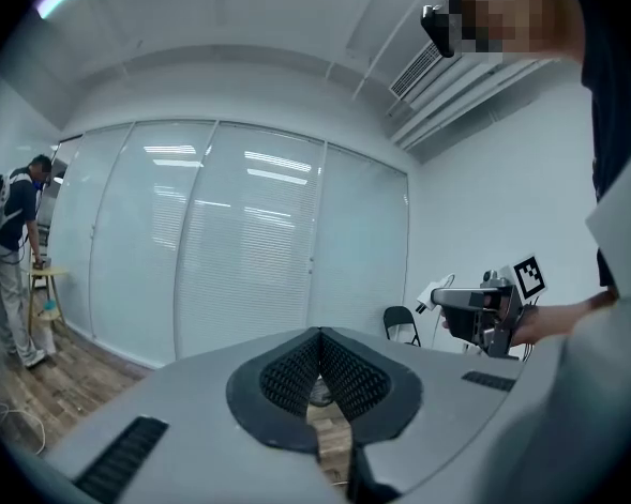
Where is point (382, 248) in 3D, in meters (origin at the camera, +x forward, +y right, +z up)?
(1.626, 0.711, 0.032)

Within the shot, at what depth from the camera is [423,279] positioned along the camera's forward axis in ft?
5.41

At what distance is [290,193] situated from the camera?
4.551ft

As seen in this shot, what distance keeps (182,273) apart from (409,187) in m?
2.60

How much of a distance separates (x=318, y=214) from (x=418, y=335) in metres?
1.69

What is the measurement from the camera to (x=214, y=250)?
3.886ft

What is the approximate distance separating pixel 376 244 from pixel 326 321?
35.93 inches

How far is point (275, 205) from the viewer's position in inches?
52.85

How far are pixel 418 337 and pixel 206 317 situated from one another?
204.8cm

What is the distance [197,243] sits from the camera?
1.15 metres

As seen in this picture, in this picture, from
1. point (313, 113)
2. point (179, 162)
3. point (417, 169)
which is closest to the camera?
point (179, 162)

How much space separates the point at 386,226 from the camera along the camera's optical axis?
65.44 inches

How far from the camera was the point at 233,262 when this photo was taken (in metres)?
1.22

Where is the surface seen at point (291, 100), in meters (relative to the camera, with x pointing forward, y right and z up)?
(1.436, -0.280, 1.755)

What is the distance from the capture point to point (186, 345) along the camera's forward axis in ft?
3.45

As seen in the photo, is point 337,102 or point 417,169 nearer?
point 337,102

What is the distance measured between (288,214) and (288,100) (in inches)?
56.05

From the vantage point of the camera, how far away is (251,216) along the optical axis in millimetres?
1282

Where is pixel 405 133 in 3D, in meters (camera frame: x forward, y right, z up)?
(1.550, 1.099, 1.458)

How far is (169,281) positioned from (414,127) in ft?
9.89

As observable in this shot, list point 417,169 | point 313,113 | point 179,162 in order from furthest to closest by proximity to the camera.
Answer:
point 417,169
point 313,113
point 179,162

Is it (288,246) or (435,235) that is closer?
(288,246)

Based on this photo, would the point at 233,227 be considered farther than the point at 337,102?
No
